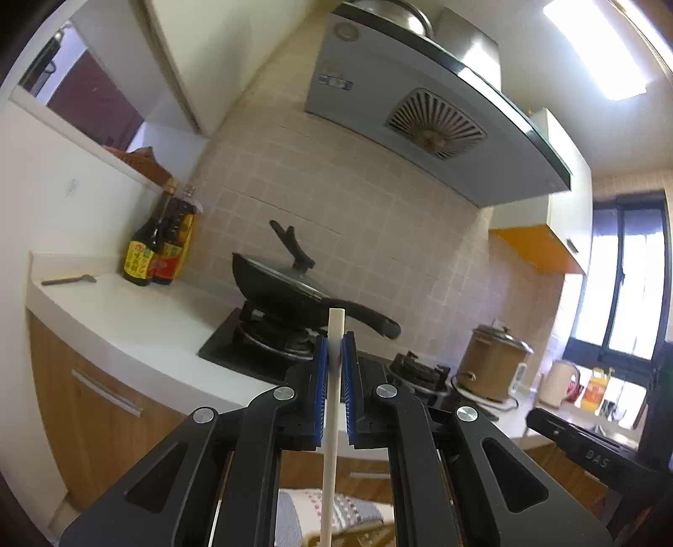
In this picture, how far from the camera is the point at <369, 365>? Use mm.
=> approx. 99 mm
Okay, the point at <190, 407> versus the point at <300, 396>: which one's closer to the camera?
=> the point at <300, 396>
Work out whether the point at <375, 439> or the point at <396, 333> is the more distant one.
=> the point at <396, 333>
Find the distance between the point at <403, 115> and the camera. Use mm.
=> approx. 736 mm
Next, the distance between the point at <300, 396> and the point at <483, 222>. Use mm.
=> approx. 1242 mm
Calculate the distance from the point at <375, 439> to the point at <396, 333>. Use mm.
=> approx. 279 mm
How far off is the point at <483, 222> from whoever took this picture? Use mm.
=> approx. 1062 mm
